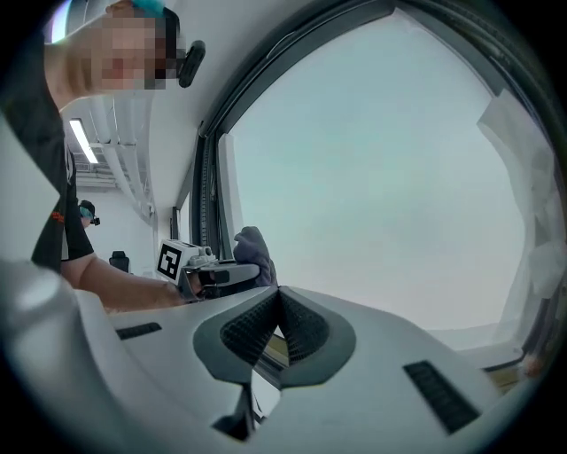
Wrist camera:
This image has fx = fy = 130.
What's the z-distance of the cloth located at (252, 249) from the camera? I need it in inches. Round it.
9 in
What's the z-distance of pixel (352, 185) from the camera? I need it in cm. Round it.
23 cm
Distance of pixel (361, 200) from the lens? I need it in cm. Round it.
22 cm
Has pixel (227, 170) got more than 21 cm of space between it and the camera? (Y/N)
Y
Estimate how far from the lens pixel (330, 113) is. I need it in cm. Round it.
24 cm
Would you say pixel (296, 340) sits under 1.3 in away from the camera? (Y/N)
N
